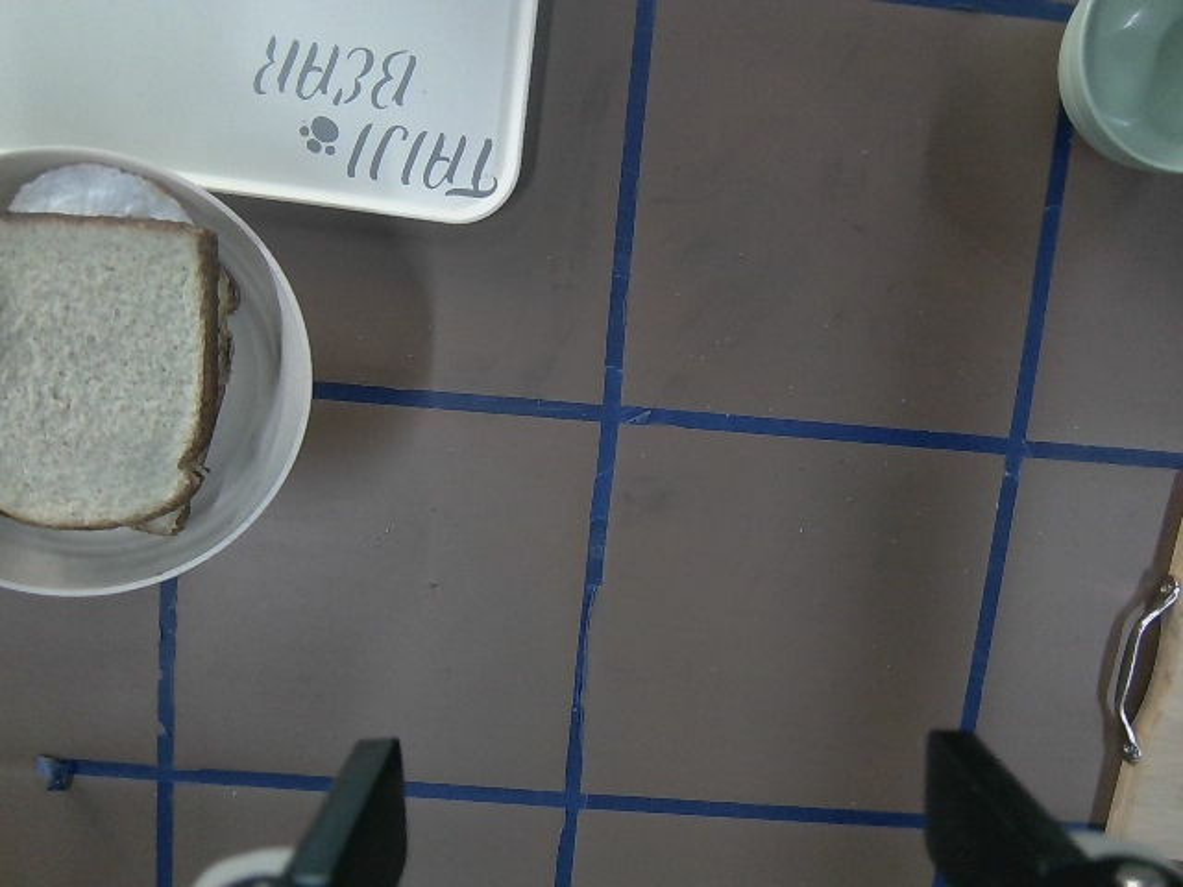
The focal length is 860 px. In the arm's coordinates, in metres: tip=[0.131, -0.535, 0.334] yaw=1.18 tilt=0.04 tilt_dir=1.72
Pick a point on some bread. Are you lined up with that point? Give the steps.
Bread: pixel (113, 346)
Where the gripper would land: (598, 490)
Gap right in the picture ≈ -0.205 m
Gap up in the picture ≈ 0.085 m
Picture right, in the arm's axes = (cos(yaw), sin(yaw)) = (cos(1.18), sin(1.18)) = (0.381, 0.925)
Picture up, in the arm's axes = (-sin(yaw), cos(yaw)) = (-0.925, 0.381)
Move = gap right · picture right + gap up · picture up = -0.205 · (0.381, 0.925) + 0.085 · (-0.925, 0.381) = (-0.157, -0.157) m
Goal = tip + move = (0.131, -0.535) + (-0.157, -0.157) = (-0.026, -0.692) m
Length of the move = √((-0.157)² + (-0.157)²) = 0.222 m
Lined up (within 0.02 m)? 0.222 ≥ 0.02, so no
